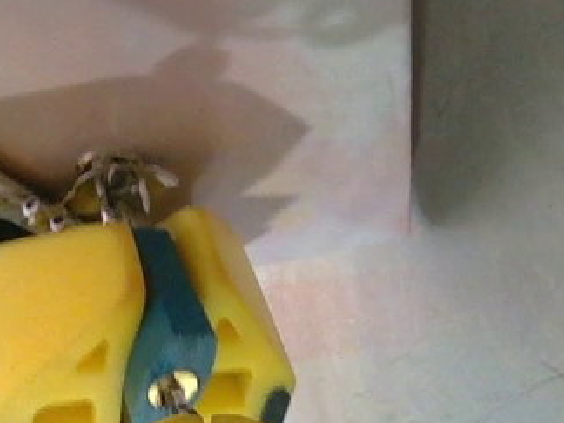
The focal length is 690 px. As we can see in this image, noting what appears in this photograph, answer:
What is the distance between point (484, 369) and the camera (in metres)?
0.210

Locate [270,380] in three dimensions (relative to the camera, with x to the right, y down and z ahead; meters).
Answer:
(-0.002, 0.030, 0.123)

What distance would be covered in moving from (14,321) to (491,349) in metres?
0.145

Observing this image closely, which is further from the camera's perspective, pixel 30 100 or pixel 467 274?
pixel 467 274

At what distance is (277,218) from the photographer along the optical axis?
0.588 ft

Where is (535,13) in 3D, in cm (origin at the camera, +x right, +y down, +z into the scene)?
(5.9, -4.7, 16.7)

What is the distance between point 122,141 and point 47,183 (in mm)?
16

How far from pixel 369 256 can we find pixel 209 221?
17.8cm

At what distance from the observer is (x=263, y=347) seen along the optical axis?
0.117 metres

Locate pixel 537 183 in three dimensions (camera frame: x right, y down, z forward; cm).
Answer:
(6.2, -0.7, 17.6)

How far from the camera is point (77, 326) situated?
0.099 m

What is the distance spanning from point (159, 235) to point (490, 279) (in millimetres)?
123

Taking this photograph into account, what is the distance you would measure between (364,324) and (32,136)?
0.215 m

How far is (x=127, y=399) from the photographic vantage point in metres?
0.105

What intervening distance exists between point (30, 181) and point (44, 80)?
0.030m

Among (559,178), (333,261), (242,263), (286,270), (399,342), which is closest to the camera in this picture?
(242,263)

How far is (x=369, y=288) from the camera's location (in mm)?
288

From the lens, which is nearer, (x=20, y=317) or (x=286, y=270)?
(x=20, y=317)

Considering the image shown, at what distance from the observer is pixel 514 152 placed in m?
0.183

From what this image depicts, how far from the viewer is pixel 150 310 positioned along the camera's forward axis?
10.0cm

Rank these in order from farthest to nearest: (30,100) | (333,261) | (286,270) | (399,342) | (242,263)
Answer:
(286,270)
(333,261)
(399,342)
(242,263)
(30,100)

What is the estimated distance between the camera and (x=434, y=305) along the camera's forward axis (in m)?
0.235
